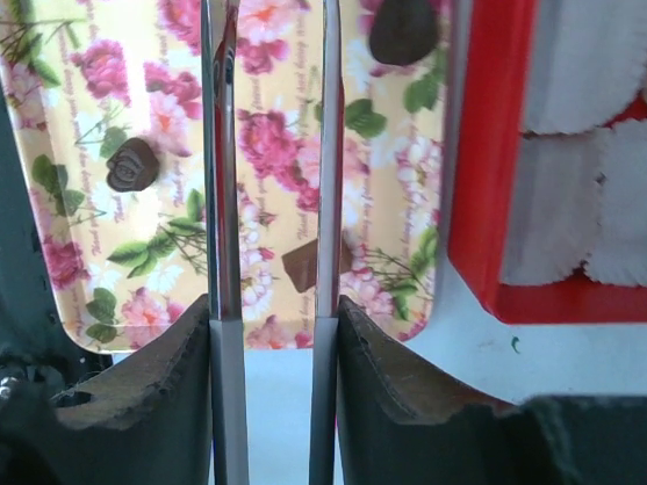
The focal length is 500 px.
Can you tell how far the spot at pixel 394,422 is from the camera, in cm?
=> 6.2 cm.
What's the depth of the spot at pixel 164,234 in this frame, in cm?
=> 27.5 cm.
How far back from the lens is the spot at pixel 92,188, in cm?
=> 26.3 cm.
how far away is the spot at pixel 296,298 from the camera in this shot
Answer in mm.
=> 295 mm.
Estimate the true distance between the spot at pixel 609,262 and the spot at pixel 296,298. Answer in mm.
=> 171 mm.
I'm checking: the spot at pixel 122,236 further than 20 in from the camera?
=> No.
